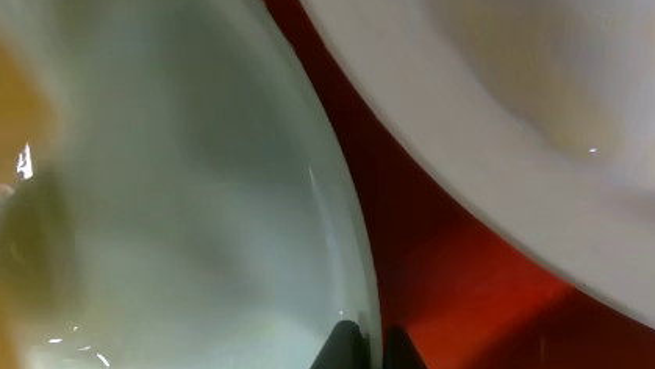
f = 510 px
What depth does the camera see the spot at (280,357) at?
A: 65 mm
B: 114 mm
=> B
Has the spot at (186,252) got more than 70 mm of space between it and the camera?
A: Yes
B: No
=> A
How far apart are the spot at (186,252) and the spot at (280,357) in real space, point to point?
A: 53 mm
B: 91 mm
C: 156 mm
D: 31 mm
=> D
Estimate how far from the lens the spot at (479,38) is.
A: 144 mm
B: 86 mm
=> B
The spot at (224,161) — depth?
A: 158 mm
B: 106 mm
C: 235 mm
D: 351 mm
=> B
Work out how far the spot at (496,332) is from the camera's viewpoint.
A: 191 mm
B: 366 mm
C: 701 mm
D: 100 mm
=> D
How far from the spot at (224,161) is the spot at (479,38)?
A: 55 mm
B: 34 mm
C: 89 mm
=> A
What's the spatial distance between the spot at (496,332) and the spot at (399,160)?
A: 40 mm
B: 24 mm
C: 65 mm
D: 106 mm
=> A
